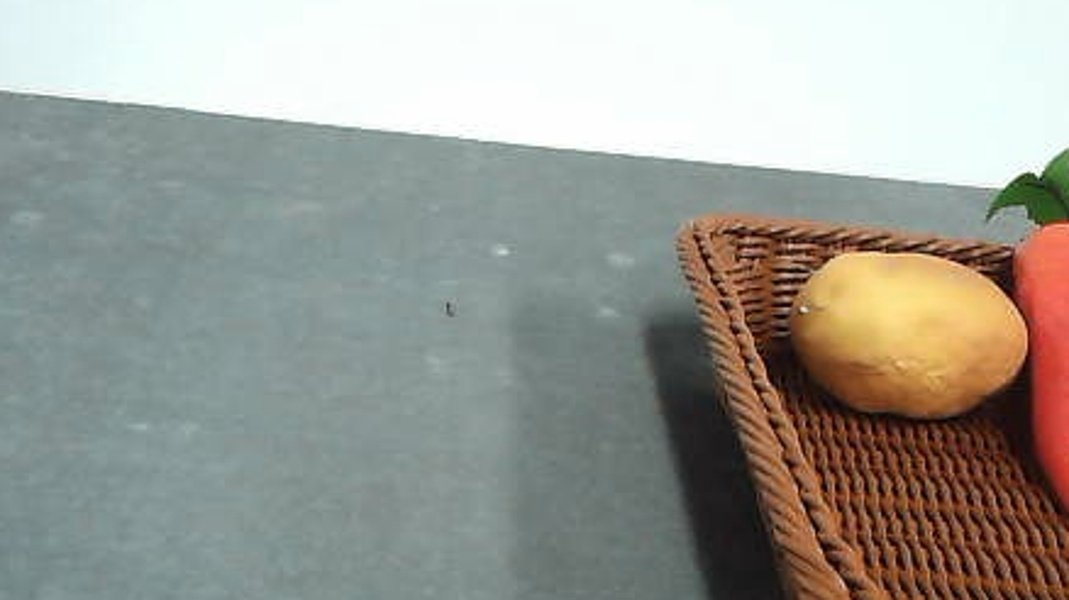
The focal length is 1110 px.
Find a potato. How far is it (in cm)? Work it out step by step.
Pixel: (901, 332)
Endpoints: (790, 327), (1026, 344)
Size in pixels = √((1026 − 790)² + (344 − 327)²) = 237 px
Actual size ≈ 8.6 cm
Distance from the camera = focal length × actual size / size in pixels = 1110 × 8.6 / 237 = 40.3 cm
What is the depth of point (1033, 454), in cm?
42.0
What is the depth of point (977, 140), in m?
0.747
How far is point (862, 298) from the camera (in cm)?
40.7
